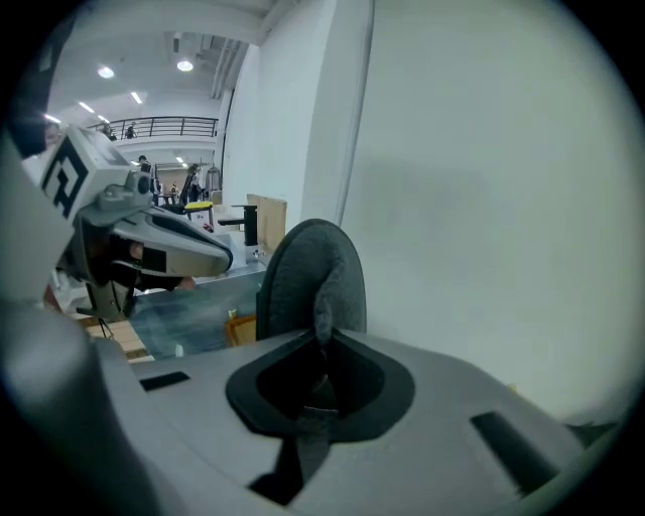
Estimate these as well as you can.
Compared with the surface at (342, 214), is the surface at (228, 310) farther from the camera? Answer in JSON.
=> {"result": false}
In this picture, how far from the camera is the surface at (423, 343) (millimetres)? Answer in JSON.
=> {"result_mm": 400}
what is distance between the surface at (395, 294) and the surface at (228, 310)
Give it in millimetres. Answer in JSON.
=> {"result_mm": 530}
Let me know the depth of the surface at (226, 329). Give it in millimetres. Answer in JSON.
=> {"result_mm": 355}
distance camera the surface at (222, 247)
Give it in millimetres. Answer in JSON.
=> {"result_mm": 145}
what is distance of the surface at (369, 269) to the camera
Give it in millimetres. Answer in JSON.
=> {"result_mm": 514}
What's the camera depth reading for the surface at (395, 294) (millimetres)? Answer in JSON.
=> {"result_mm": 457}
